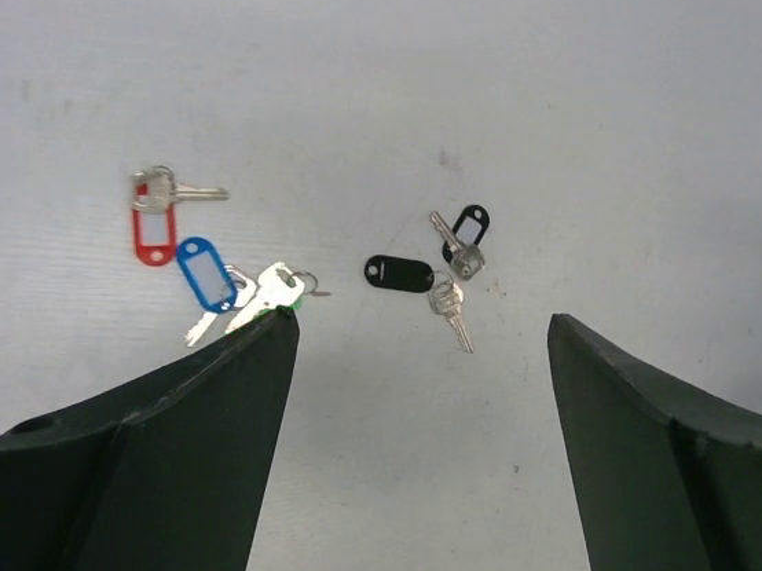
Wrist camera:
depth from camera for the red-tagged key near (154,227)
Use centimetres.
Answer: Its depth is about 31.3 cm.
What's the blue-tagged key near (200,262)'s width? Use centimetres.
Answer: Something like 2.1 cm.
Let me know the length of the blue-tagged key near (200,262). Use centimetres.
Answer: Looks like 4.8 cm.
How far is the red-tagged key near (154,227) from the blue-tagged key near (200,262)? Use centimetres.
Answer: Best guess: 3.2 cm.
